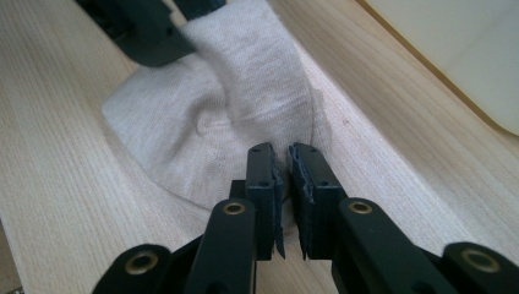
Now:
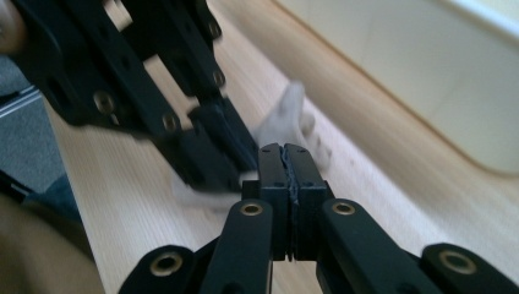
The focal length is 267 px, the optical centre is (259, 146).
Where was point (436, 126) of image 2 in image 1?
[455, 78]
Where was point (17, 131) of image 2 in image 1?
out of view
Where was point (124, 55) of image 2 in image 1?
moved
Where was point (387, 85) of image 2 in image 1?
[397, 22]
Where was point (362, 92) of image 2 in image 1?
[364, 32]
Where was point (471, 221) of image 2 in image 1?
[486, 197]
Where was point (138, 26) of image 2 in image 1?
moved
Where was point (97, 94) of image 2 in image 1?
moved
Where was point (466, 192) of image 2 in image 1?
[483, 163]
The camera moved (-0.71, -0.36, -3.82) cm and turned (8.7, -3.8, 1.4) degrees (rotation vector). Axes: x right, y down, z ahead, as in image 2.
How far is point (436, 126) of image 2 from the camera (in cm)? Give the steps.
Same point in image 1: (455, 78)
Lens distortion: small
Corrected for the turn = (455, 78) rotated by (-8.7, 3.8, -1.4) degrees = (476, 112)
Parallax in x = 476 - 436 = 40 px
Pixels from centre = 476 - 259 = 217 px
Depth = (focal length × move right - pixels from centre × move ahead) / parallax = (267 × (-0.71) - 217 × (-3.82)) / 40 = (-189.57 - (-828.94)) / 40 = 639.37 / 40 = 16.0 cm
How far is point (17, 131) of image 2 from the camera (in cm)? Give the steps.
Same point in image 1: out of view, so can't triangulate
Estimated depth ≈ 107.0 cm
